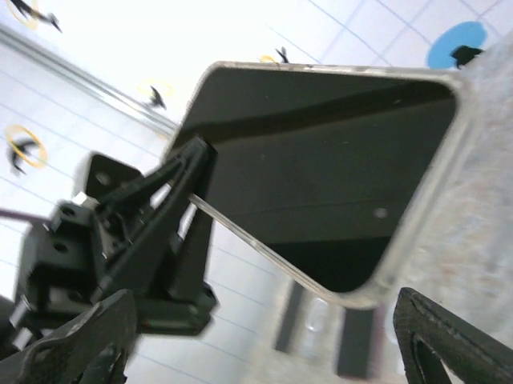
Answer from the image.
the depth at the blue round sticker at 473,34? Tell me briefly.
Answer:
47.3 cm from the camera.
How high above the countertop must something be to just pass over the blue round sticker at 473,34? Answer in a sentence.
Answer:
It reaches 4.7 cm.
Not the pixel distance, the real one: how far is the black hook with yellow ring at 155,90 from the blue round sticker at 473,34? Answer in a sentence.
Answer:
It's about 67.3 cm.
